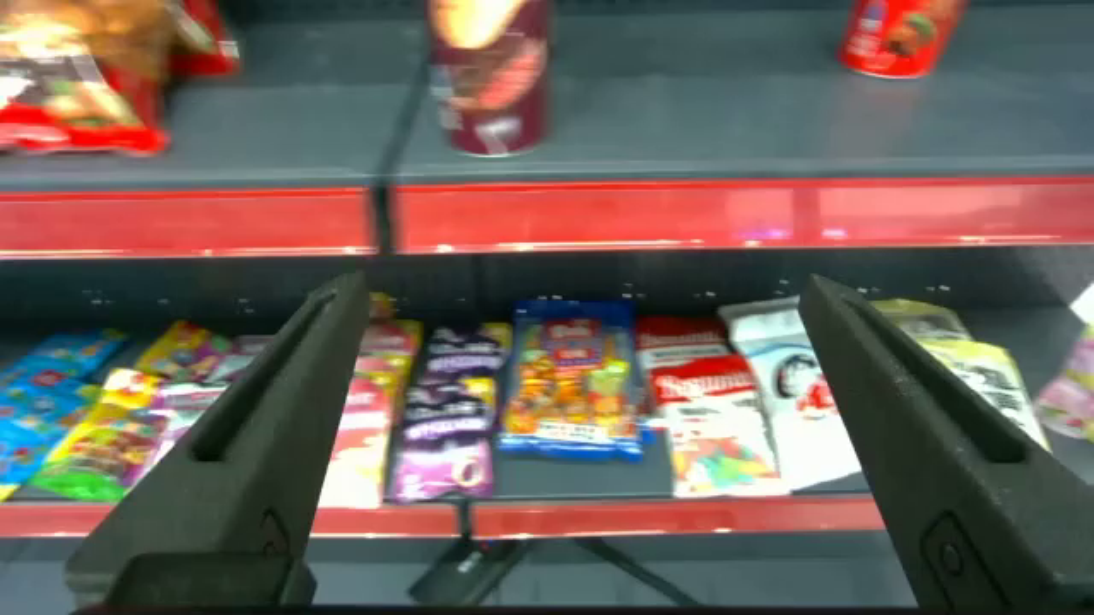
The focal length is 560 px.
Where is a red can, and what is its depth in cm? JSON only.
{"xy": [488, 31], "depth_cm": 28.8}
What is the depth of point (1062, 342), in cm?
77.0
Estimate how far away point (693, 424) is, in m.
0.649
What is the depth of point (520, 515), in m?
0.621
